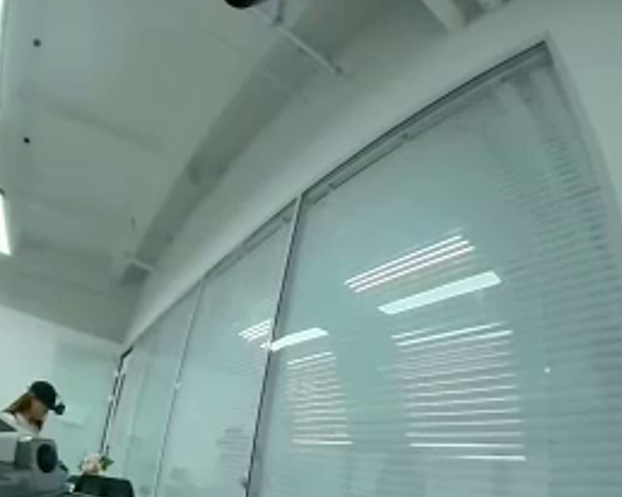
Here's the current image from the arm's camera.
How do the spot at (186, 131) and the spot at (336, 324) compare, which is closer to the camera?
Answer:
the spot at (336, 324)
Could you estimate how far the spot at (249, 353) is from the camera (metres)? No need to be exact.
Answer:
1.4 m
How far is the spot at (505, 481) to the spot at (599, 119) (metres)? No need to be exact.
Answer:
0.8 m
